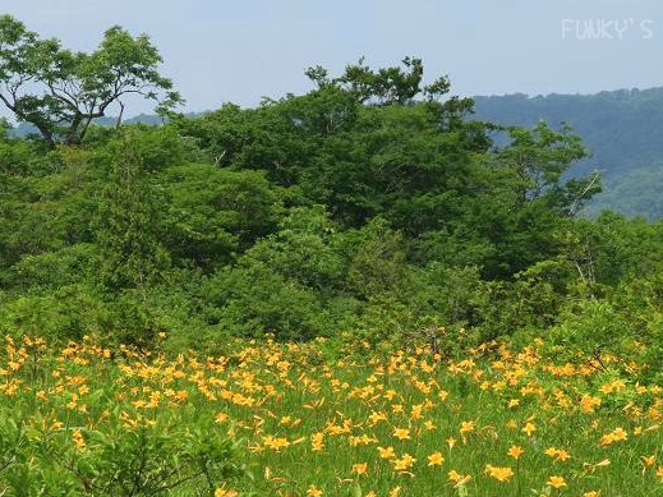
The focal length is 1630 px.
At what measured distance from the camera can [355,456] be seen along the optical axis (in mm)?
10404

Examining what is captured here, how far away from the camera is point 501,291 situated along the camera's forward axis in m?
34.3

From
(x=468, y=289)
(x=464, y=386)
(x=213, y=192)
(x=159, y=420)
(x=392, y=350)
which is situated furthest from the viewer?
(x=213, y=192)

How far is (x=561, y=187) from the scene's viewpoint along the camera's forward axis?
74719mm

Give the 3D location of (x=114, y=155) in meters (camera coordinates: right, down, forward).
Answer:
(-6.76, -2.90, 50.93)

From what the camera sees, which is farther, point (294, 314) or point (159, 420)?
point (294, 314)

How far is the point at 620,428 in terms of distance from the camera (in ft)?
35.0

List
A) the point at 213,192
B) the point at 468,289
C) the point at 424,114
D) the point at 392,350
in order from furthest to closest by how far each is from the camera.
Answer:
the point at 424,114 → the point at 213,192 → the point at 468,289 → the point at 392,350

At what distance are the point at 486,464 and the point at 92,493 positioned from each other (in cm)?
555

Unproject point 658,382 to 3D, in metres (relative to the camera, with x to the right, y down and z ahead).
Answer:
(2.99, 1.23, 14.91)

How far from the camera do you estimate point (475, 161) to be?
66498 mm

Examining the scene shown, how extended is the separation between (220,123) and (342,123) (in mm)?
4775

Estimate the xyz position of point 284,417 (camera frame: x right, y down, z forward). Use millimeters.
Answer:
(-353, 1261, 12220)

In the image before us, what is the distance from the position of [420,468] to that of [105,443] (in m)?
5.37

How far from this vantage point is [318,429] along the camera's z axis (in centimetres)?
1218

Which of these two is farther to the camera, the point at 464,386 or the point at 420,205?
the point at 420,205

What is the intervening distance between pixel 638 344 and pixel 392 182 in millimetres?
43135

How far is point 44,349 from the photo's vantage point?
63.0 feet

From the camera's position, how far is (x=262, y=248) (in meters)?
46.0

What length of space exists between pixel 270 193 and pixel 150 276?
1055 centimetres

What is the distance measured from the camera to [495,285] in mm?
34416

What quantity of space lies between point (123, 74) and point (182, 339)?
5665cm

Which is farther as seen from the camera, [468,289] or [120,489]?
[468,289]
